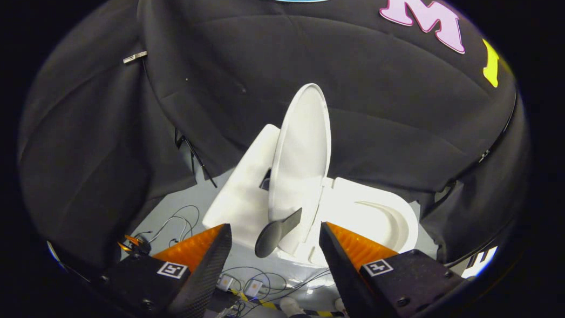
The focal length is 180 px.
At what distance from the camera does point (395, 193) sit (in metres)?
0.959

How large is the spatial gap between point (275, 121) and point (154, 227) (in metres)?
1.054

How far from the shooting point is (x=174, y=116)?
75.1 cm

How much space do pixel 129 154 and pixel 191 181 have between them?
491 mm

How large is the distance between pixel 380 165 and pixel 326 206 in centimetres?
48.5

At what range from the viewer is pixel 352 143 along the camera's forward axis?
76.0 cm

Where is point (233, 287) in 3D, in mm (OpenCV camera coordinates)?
(-233, 725, 619)

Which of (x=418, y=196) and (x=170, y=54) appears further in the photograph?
(x=418, y=196)

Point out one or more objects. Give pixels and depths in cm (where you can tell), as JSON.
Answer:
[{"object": "toilet seat", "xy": [375, 216], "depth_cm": 63.9}, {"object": "white toilet lid", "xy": [301, 147]}]

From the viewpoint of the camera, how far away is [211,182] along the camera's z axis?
110.9 centimetres

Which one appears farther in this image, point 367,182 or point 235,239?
point 367,182

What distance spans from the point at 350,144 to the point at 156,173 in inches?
44.18

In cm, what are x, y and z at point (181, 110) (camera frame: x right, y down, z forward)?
(-50.1, -27.9, 75.1)

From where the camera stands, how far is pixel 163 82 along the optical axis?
614 millimetres

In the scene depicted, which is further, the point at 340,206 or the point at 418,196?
the point at 418,196

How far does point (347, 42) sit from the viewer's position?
1.344 feet

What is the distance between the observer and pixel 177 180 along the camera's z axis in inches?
40.58

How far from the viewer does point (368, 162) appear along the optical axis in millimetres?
825
